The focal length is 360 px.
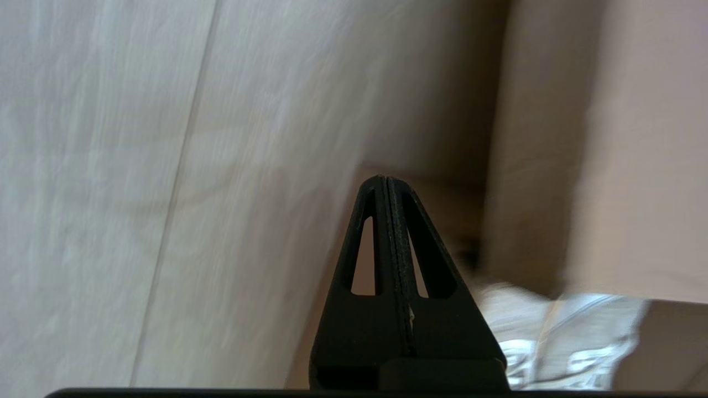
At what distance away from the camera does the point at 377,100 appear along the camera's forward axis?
23.5 cm

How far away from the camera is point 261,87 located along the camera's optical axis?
0.21 m

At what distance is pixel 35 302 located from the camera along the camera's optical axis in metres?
0.21

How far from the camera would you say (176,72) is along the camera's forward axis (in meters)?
0.19

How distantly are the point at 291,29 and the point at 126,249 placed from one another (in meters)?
0.16

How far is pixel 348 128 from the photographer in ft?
0.77

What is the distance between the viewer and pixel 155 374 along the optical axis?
255 millimetres

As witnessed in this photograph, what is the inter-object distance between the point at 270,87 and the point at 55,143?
0.368 feet

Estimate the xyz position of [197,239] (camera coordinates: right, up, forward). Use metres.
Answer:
(-0.096, -0.023, 0.229)

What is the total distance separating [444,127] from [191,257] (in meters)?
0.19

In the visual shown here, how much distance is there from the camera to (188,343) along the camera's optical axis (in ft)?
0.84

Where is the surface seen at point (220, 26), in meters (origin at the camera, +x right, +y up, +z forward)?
(-0.068, 0.092, 0.189)

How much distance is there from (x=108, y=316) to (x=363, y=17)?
0.795 ft

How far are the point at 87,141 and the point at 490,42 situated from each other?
0.25 meters

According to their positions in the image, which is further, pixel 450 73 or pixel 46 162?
pixel 450 73

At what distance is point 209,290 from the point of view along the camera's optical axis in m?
0.24

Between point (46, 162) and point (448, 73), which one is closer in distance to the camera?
point (46, 162)

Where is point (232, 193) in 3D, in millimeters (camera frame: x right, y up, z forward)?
(-73, 6, 225)

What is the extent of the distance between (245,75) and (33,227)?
140mm

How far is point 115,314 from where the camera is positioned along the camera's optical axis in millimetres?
229
